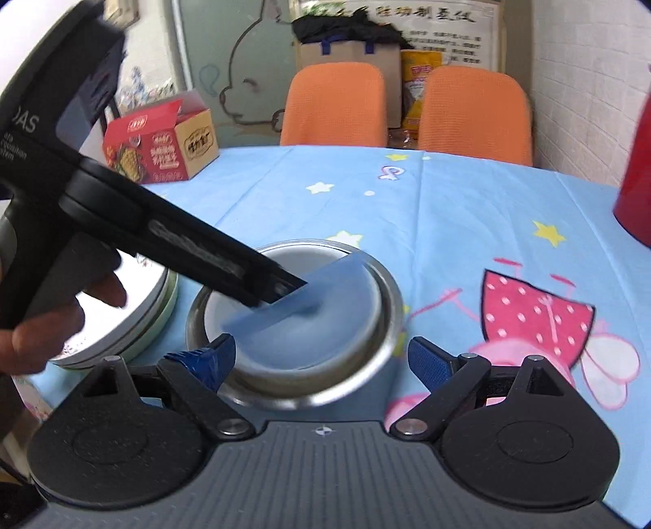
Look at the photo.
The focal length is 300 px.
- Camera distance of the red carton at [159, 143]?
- 473mm
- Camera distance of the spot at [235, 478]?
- 40mm
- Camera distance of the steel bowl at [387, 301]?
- 192mm
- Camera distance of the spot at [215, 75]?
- 1453mm
